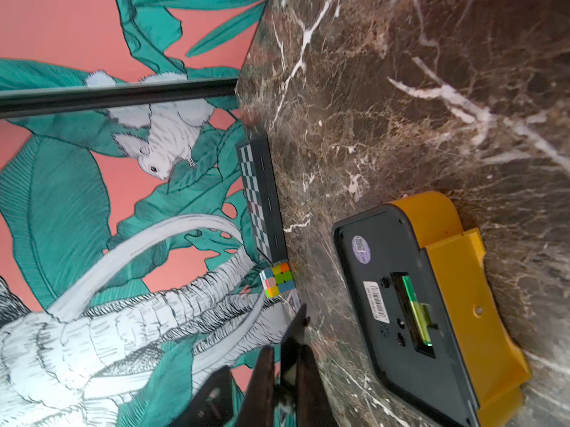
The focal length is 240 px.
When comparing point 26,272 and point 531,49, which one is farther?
point 26,272

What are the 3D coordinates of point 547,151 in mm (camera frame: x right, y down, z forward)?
(123, -27, 114)

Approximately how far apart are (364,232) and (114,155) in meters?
0.594

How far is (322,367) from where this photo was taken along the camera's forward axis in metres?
0.465

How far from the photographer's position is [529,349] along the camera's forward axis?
13.8 cm

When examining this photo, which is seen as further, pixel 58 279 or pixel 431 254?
pixel 58 279

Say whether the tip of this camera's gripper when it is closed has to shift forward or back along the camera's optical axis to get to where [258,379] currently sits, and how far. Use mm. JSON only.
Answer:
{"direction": "back", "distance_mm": 21}

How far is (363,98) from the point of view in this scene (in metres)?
0.212

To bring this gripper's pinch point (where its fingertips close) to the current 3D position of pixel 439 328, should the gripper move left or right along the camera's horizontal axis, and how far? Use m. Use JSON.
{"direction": "right", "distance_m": 0.092}

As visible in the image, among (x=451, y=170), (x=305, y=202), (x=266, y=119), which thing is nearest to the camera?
(x=451, y=170)

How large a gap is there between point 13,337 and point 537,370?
82.1 cm

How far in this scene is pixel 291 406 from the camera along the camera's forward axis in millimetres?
81

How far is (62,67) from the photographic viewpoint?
0.428 metres

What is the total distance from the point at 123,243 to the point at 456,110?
0.651 metres

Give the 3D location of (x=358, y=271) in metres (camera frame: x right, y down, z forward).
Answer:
(0.066, 0.049, 0.216)

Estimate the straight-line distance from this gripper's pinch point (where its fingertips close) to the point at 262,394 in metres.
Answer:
0.028

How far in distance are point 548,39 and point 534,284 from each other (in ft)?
0.362

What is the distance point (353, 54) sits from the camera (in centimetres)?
21.2

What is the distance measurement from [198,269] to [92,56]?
0.457m

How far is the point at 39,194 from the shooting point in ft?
1.649

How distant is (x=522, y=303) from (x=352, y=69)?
0.201 metres

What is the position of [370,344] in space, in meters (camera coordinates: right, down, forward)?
(0.080, 0.115, 0.222)

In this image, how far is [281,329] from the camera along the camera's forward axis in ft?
2.355

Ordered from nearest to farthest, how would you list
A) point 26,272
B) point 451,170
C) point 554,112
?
point 554,112 < point 451,170 < point 26,272

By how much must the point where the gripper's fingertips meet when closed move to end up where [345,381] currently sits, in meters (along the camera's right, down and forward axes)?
(0.098, 0.202, 0.290)

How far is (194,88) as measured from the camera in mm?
583
